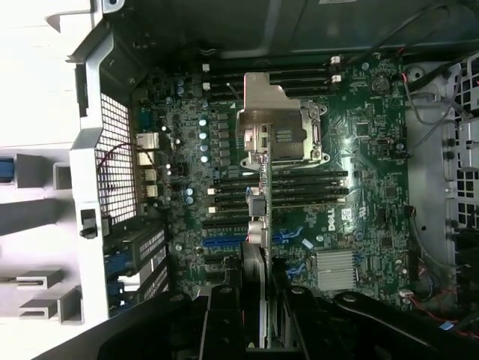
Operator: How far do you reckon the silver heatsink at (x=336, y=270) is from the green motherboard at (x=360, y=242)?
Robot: 43 millimeters
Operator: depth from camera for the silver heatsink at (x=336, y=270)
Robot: 338 millimeters
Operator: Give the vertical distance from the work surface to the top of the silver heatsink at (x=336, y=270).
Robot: 19 millimeters
